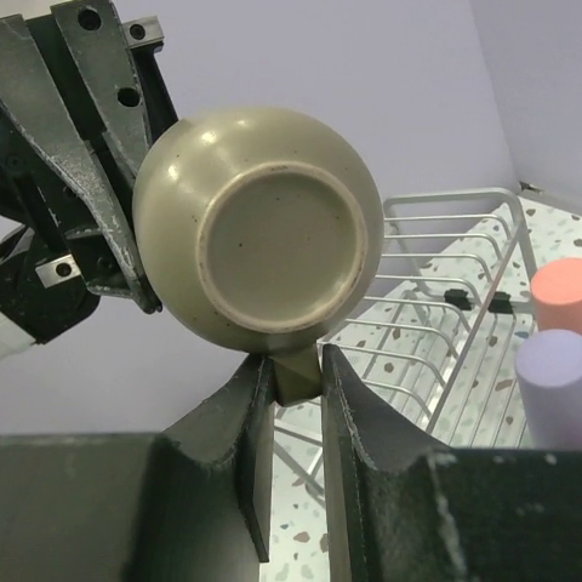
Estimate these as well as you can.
Does a 2.8 cm opening suffice to grasp the beige cup @ (260, 206) across its width?
1) No
2) Yes
Answer: 1
Length of the straight line joining the beige cup @ (260, 206) and the dish rack @ (429, 318)?
1) 66 cm
2) 30 cm
3) 21 cm
4) 45 cm
Answer: 1
